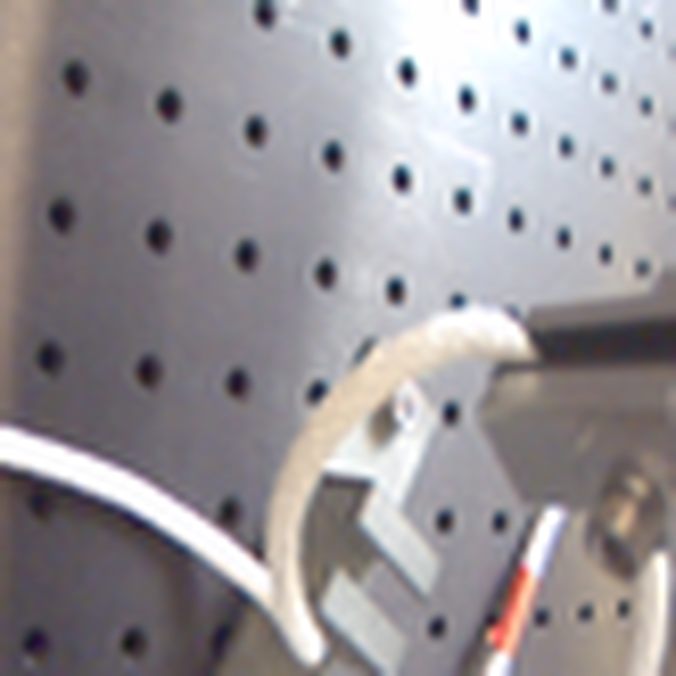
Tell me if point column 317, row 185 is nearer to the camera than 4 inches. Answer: No.
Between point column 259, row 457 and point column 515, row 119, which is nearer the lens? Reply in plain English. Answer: Closer: point column 259, row 457
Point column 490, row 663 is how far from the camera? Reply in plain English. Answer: Point column 490, row 663 sits about 10.4 inches away.
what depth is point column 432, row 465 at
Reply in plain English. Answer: That's 10.1 inches.
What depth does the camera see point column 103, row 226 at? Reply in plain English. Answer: Close to 7.7 inches.
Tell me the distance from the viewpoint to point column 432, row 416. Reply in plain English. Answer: About 9.9 inches.
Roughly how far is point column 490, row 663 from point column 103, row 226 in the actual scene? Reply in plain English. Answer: About 6.1 inches apart.
